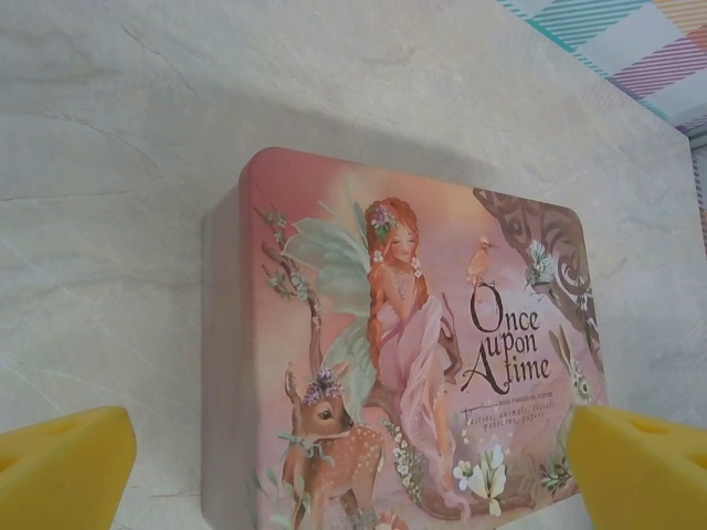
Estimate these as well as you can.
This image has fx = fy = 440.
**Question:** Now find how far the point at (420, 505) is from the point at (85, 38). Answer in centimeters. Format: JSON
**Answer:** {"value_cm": 29.0}

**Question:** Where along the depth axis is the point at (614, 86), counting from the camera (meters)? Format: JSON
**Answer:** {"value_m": 0.575}

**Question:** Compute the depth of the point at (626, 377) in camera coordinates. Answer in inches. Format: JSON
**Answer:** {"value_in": 18.1}

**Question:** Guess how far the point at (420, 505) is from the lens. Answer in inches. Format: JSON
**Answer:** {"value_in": 7.5}

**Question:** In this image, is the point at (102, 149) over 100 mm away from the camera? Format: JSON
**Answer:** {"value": true}

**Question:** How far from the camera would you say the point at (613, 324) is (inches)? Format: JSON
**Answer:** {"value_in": 18.3}

